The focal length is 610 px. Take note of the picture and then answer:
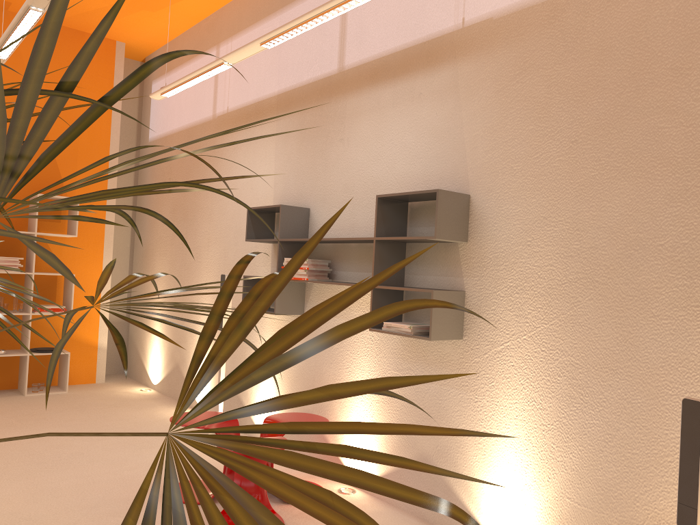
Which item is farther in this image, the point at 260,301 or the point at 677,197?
the point at 677,197

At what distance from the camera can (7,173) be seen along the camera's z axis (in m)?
1.07

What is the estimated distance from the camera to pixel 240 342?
1.10m

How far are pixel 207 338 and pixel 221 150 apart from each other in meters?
4.76

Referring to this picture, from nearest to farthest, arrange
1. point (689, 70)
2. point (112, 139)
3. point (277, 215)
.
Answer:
point (689, 70)
point (277, 215)
point (112, 139)

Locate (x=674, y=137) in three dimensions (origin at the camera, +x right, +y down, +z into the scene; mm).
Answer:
(1331, -512, 2487)

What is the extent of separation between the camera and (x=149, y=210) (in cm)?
154

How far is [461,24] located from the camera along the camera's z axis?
3.42 meters

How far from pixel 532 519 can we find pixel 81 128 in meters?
2.72

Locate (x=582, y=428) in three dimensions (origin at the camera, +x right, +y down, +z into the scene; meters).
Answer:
(1.05, 0.75, 2.73)

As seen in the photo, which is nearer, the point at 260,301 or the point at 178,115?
the point at 260,301

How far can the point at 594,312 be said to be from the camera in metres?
2.72

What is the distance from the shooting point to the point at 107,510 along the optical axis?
11.0 feet

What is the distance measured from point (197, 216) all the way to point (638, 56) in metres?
4.36

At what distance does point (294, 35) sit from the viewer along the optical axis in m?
3.69

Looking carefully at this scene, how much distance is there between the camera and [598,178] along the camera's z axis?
2.73 meters

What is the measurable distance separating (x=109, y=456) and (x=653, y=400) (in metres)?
3.53

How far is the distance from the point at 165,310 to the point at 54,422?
4.15m

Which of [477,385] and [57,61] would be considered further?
[57,61]

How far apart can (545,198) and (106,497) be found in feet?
9.74

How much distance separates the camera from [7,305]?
5986 millimetres

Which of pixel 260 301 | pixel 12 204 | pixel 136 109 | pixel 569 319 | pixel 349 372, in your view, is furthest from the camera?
pixel 136 109

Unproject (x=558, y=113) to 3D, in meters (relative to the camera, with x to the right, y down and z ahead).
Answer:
(1.00, -0.72, 2.91)
